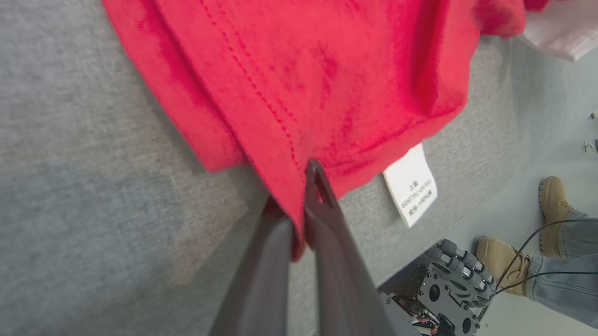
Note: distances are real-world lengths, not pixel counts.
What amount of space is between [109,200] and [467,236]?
859 millimetres

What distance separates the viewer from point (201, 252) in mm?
85

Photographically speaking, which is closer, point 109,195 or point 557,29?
point 109,195

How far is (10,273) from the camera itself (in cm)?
6.1

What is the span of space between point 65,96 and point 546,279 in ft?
3.22

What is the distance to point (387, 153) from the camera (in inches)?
4.60

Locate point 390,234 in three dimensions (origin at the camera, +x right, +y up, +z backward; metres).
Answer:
(0.043, -0.031, -0.132)

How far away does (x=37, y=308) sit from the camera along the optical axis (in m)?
0.07

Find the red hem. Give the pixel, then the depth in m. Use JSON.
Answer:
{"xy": [295, 197], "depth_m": 0.084}

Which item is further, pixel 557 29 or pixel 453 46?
pixel 557 29

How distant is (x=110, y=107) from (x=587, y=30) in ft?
0.74

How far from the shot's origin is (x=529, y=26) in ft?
0.50

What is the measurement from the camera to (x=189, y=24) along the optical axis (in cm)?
7.1

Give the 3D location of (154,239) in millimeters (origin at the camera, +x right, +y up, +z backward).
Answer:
(-41, -20, -77)

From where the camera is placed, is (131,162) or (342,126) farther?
(342,126)

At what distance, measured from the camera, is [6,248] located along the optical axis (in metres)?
0.06

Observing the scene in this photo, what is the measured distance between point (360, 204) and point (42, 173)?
104 mm

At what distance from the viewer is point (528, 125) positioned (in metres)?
0.20
